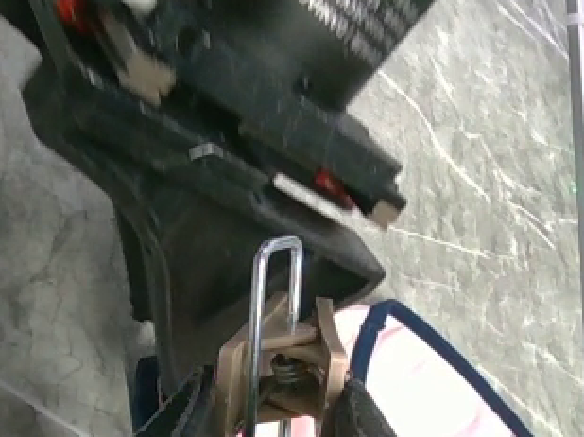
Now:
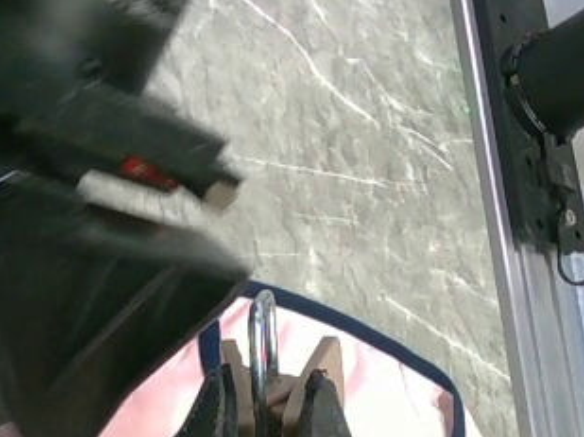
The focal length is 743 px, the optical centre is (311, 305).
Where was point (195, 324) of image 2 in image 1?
moved
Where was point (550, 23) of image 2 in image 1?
out of view
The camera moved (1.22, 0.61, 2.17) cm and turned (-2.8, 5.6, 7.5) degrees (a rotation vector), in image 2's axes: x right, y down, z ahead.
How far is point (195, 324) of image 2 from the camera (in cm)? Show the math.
Match in image 1: it moved, so can't triangulate
Depth by eye ≈ 18.2 cm
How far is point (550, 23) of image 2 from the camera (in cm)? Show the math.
Match in image 1: out of view, so can't triangulate
Depth by eye ≈ 52.7 cm
